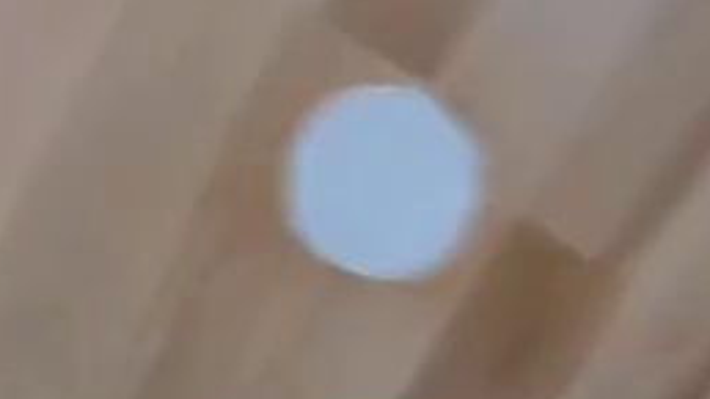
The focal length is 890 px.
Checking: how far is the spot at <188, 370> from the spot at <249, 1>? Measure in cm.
11.4
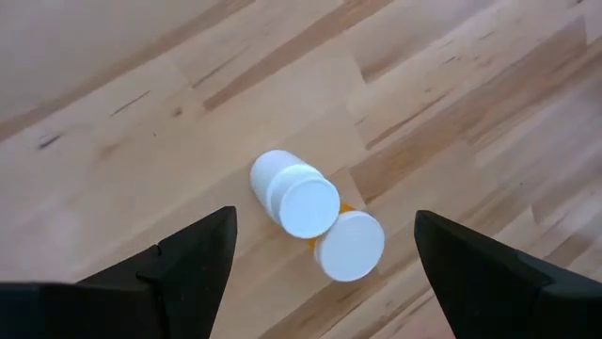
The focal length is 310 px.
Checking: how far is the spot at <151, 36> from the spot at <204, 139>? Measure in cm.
6.8
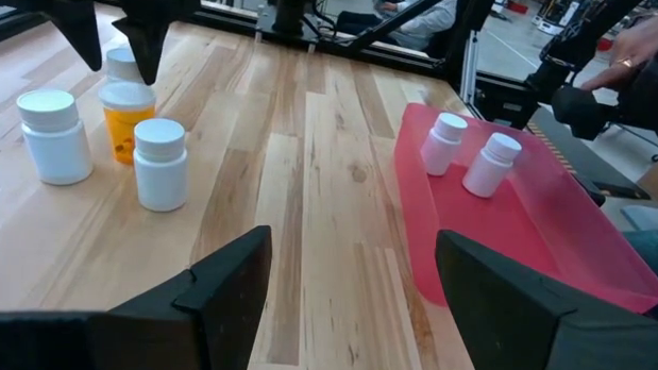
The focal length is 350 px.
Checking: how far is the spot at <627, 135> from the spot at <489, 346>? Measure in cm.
440.4
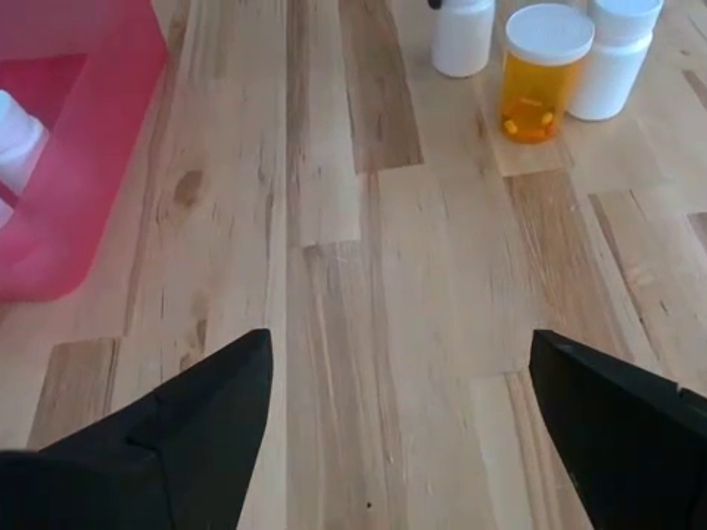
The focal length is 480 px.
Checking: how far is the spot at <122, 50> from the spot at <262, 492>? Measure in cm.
29.5
